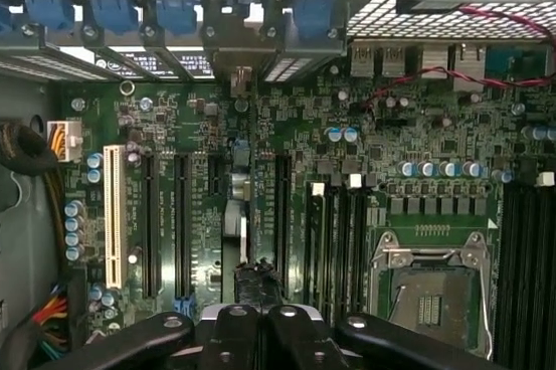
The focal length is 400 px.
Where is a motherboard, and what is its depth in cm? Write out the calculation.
Location: (373, 188)
Edges: (66, 180), (548, 211)
Size in the image = √((548 − 66)² + (211 − 180)²) = 483 px
Actual size ≈ 30.0 cm
Depth = focal length × actual size ÷ size in the image = 400 × 30.0 ÷ 483 = 24.8 cm
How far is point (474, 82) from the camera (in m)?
0.211
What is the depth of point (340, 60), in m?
0.231
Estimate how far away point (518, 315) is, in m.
0.250
